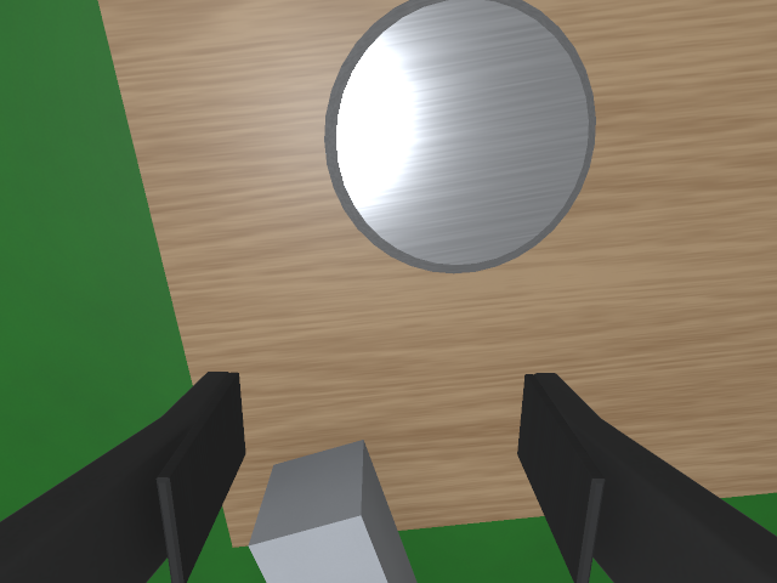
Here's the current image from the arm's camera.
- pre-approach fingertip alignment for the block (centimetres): 2.0 left and 7.1 down
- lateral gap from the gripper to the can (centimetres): 2.3 right
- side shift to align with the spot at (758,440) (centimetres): 17.4 right
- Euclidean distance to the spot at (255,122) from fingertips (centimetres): 12.1
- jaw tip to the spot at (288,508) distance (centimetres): 10.4
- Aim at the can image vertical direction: up
